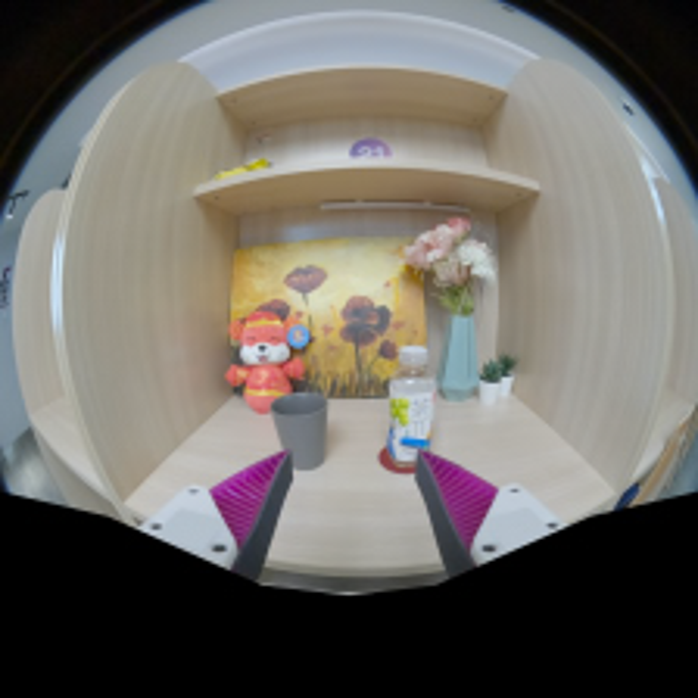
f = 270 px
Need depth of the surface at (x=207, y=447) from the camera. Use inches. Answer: 17.2 inches.
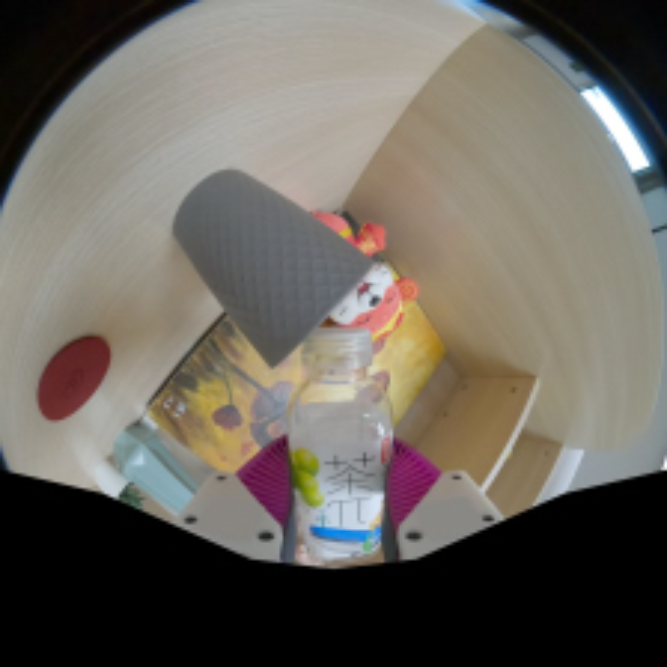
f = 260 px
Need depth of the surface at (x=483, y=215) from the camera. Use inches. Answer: 10.8 inches.
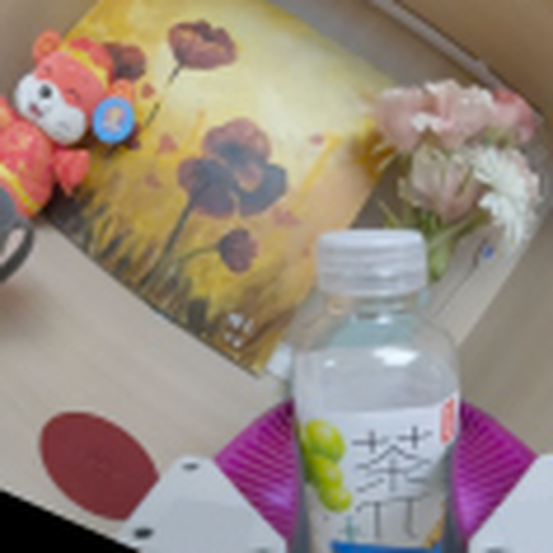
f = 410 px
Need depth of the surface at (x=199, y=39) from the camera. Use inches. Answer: 18.3 inches.
